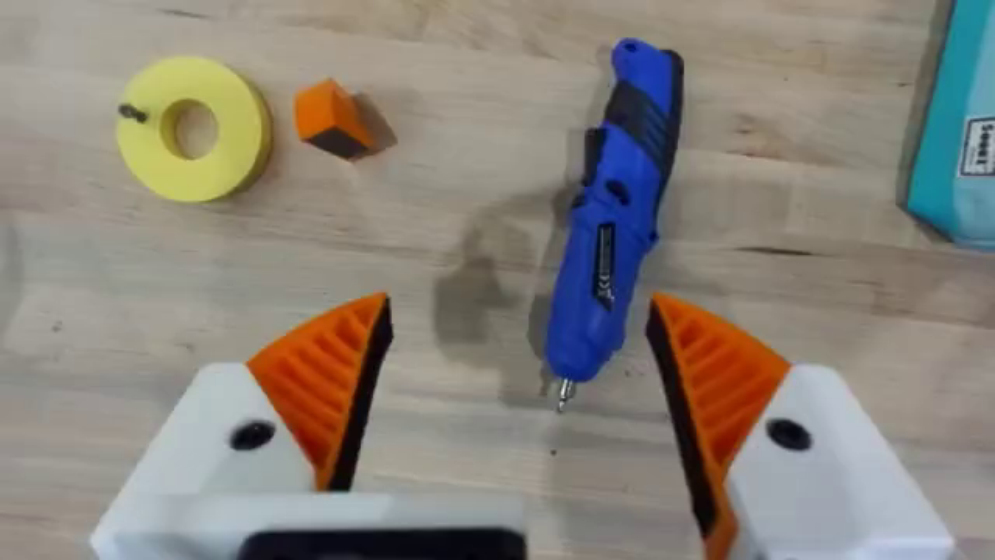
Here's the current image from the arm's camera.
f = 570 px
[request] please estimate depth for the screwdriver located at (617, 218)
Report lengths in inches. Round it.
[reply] 13 in
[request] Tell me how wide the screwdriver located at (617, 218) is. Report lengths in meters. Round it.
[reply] 0.05 m
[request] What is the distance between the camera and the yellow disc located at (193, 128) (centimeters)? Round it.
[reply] 36 cm
